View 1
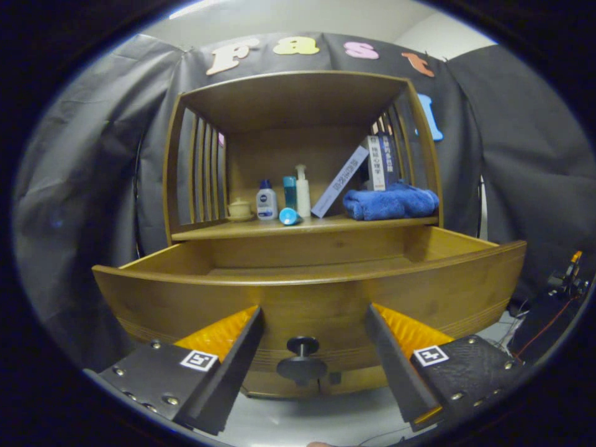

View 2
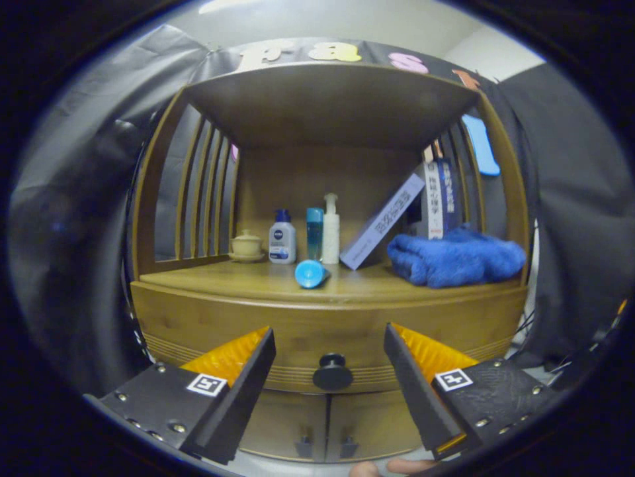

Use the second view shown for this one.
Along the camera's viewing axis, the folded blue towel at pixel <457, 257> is 20.8 centimeters out.
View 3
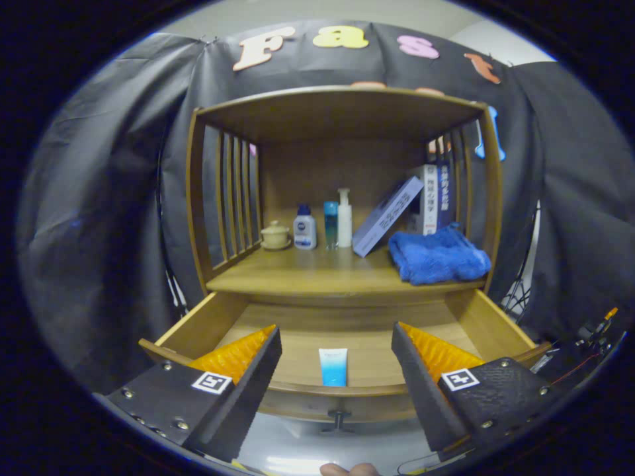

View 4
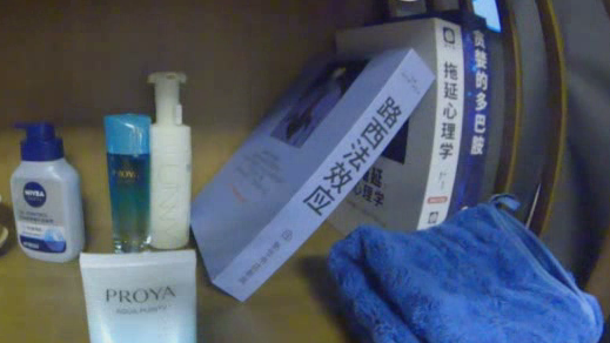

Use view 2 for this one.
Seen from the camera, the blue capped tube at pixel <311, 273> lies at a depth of 22.8 centimeters.
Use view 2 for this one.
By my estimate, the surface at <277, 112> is 38.3 centimeters from the camera.
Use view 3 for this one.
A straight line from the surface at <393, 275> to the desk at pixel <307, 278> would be 16.2 centimeters long.
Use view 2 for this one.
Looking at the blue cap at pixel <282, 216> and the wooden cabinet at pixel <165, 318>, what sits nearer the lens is the wooden cabinet.
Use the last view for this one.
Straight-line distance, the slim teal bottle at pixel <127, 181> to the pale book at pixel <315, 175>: 15.8 centimeters.
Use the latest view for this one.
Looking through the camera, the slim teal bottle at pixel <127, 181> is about 29.6 centimeters away.
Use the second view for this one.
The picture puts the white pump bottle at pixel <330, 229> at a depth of 50.2 centimeters.
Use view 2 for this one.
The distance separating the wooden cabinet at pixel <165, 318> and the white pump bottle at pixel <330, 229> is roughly 39.6 centimeters.
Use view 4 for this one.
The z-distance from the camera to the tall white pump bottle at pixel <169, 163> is 32.0 centimeters.
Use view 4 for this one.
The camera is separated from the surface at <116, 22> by 32.9 centimeters.
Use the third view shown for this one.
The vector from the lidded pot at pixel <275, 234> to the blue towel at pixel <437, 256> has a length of 42.2 centimeters.
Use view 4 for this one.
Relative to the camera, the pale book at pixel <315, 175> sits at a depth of 26.4 centimeters.
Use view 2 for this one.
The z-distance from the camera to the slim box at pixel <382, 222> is 39.1 centimeters.
